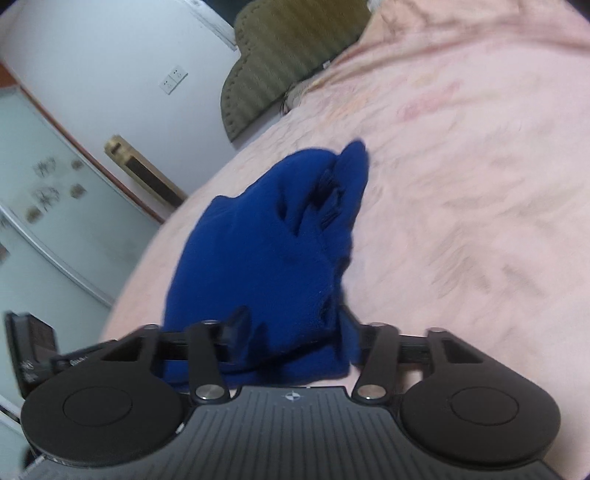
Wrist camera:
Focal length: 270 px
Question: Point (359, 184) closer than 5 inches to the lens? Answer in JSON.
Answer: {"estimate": false}

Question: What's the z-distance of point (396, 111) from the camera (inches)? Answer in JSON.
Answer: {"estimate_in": 9.8}

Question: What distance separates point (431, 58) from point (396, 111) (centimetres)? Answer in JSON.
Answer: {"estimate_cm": 14.1}

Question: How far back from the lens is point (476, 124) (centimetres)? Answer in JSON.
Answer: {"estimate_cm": 15.4}

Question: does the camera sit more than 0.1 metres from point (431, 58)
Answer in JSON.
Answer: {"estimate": true}

